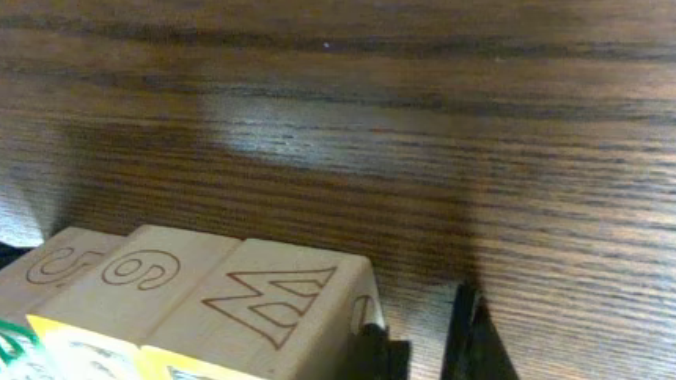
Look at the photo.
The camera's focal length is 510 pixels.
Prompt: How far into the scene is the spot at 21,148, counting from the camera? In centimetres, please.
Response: 13.7

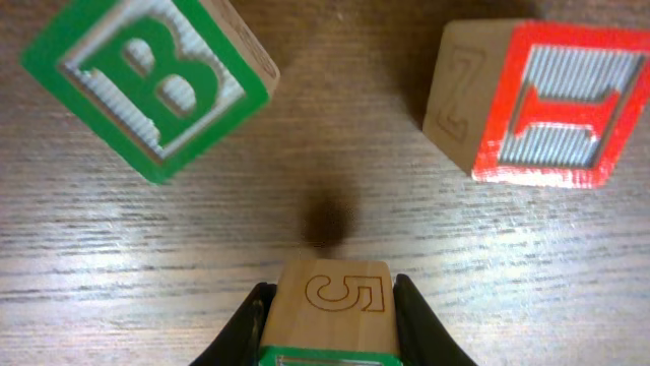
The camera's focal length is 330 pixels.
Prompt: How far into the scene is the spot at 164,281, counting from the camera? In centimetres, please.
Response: 11.1

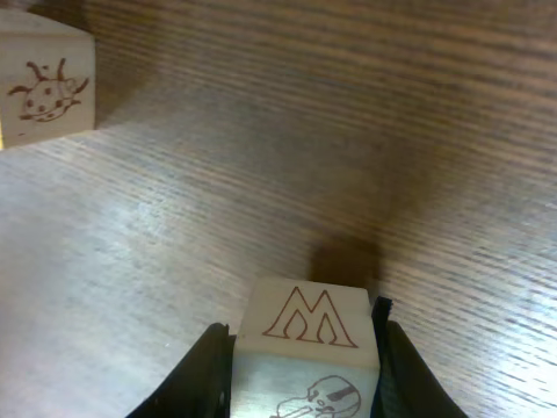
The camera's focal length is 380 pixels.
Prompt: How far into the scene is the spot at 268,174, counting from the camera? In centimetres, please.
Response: 10.6

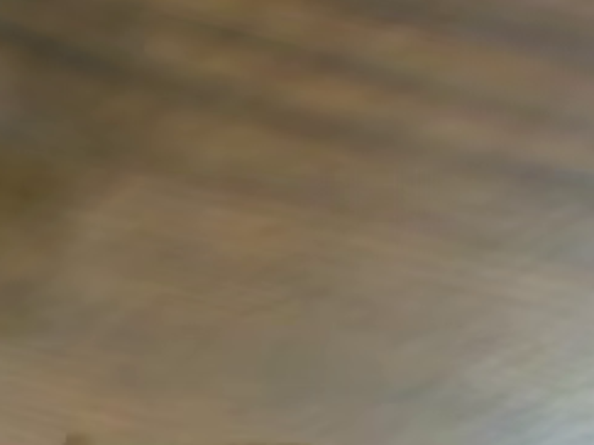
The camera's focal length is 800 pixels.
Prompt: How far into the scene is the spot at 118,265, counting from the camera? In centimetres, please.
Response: 15.1

